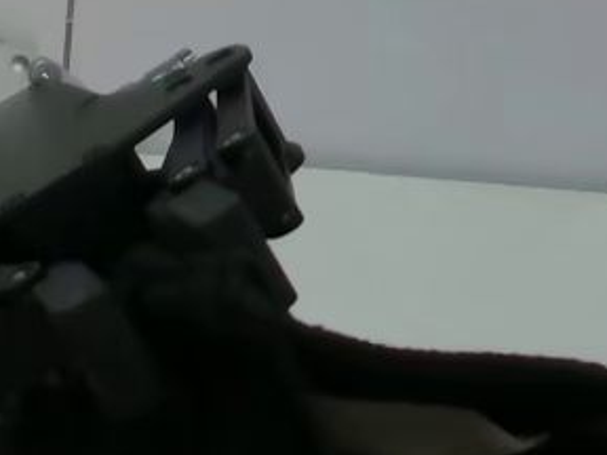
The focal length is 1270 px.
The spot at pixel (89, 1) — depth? 0.79 m.
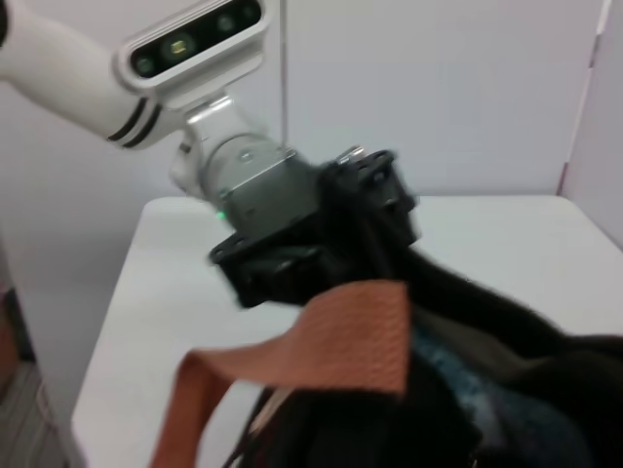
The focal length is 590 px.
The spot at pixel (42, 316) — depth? 0.90 m.
